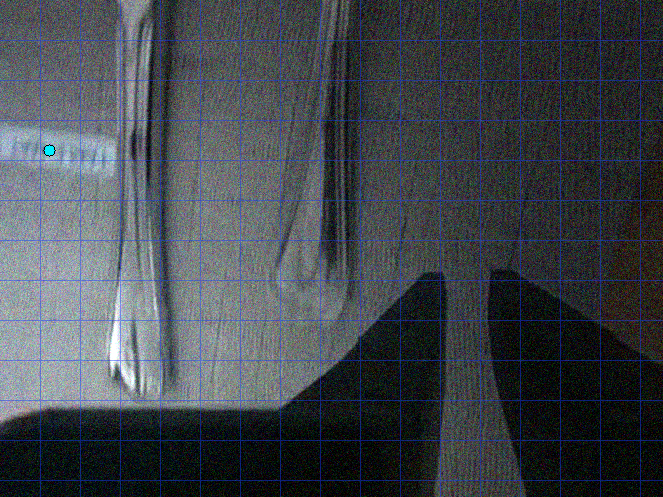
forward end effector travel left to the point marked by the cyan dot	0.04 m.
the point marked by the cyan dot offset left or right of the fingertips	Left 0.11 m.
